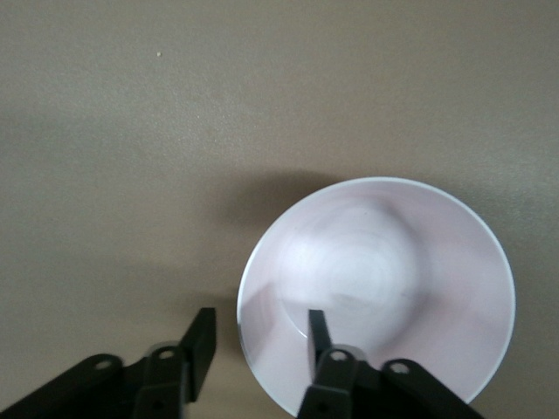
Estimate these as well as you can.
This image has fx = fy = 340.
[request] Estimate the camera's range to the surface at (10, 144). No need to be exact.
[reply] 18 centimeters
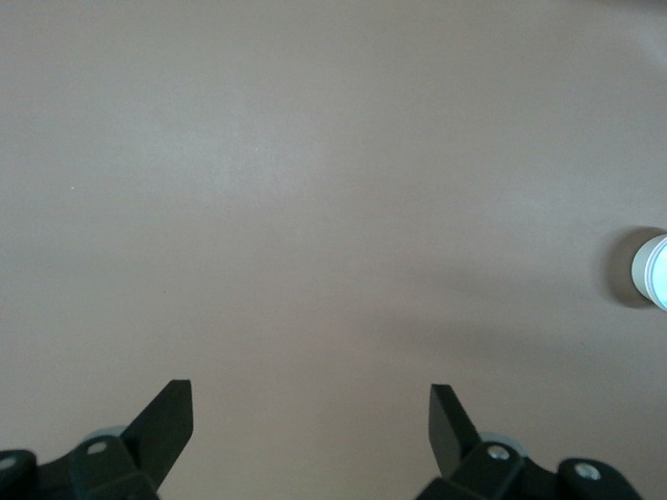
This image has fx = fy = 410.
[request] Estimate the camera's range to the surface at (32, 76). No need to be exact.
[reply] 58 centimeters
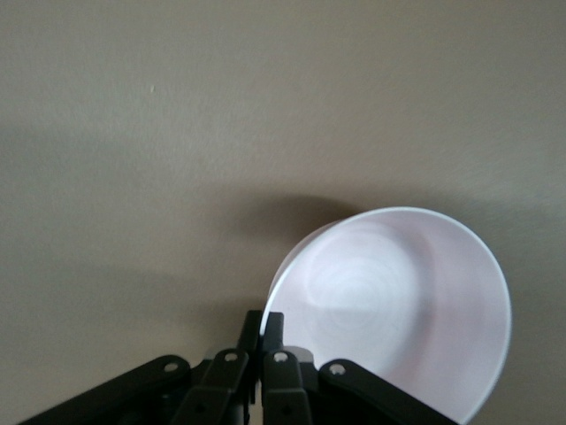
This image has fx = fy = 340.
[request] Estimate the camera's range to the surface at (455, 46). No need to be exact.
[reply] 18 centimeters
